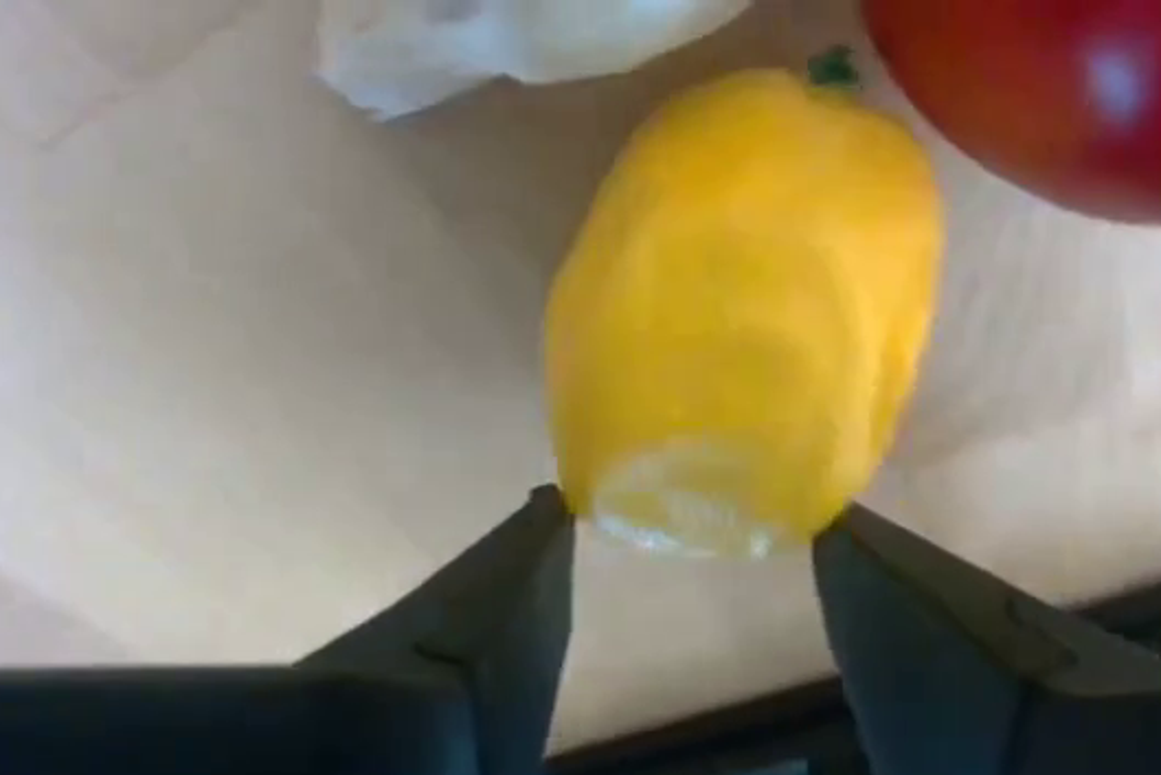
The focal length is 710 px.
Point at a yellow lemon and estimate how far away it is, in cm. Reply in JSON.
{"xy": [742, 299], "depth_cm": 7.8}
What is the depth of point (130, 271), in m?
0.116
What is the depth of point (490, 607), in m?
0.068
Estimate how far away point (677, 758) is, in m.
0.210
